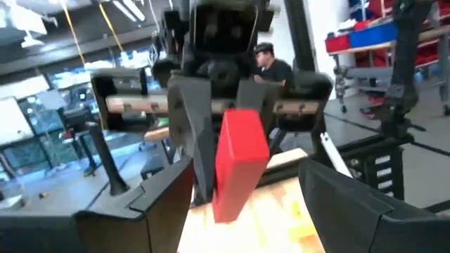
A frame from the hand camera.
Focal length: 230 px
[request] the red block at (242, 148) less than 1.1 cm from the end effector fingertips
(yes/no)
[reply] No.
